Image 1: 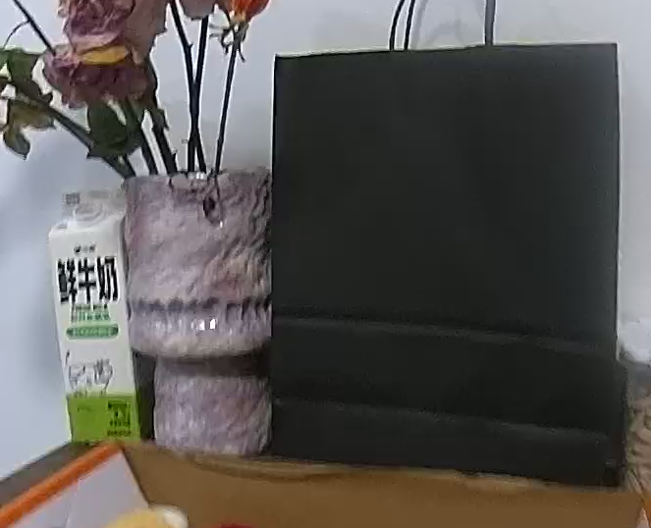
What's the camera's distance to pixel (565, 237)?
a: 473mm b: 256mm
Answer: a
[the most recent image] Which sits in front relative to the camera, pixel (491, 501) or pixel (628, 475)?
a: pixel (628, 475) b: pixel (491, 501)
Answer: b
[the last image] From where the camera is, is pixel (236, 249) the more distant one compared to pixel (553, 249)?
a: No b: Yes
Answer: b
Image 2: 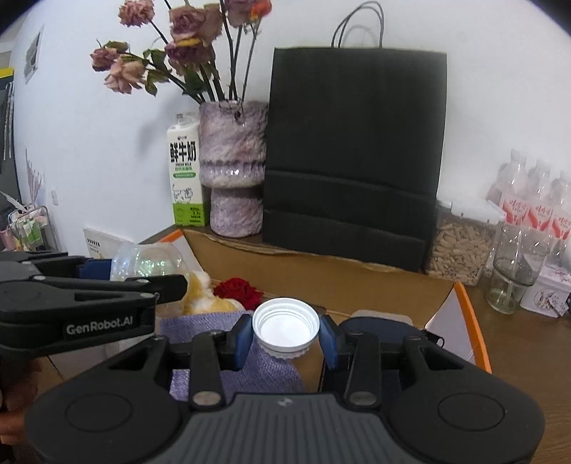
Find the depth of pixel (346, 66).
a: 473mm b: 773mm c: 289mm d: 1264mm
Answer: c
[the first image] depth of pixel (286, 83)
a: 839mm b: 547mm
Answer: b
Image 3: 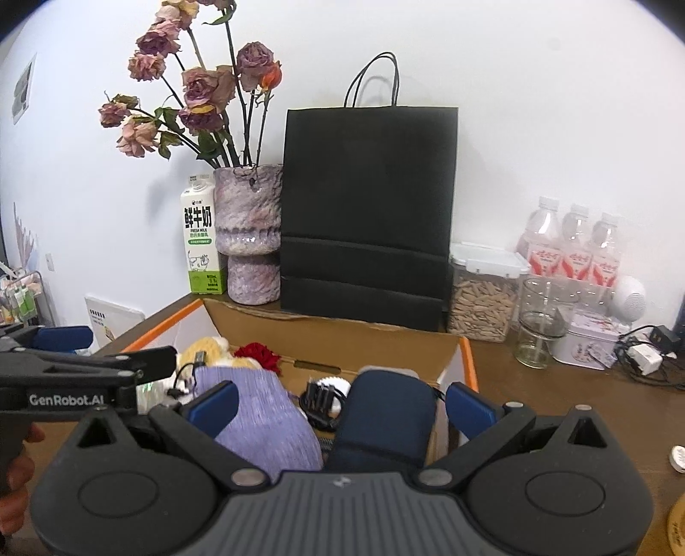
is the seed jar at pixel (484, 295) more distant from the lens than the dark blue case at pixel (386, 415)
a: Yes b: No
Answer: a
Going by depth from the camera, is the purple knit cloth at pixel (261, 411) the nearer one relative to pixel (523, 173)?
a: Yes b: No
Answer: a
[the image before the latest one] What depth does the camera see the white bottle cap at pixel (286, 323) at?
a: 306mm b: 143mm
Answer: b
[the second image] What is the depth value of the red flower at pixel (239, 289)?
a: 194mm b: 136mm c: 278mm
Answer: c
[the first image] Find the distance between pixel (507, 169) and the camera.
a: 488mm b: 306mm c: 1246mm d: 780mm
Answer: a
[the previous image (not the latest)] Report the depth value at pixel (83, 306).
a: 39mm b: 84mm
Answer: b
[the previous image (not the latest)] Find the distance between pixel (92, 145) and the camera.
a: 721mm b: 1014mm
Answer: a
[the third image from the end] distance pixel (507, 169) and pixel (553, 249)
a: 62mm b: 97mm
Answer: a
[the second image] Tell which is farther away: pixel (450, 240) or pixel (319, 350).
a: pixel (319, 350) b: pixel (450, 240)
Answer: b
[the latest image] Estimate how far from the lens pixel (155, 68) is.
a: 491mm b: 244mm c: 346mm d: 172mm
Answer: c
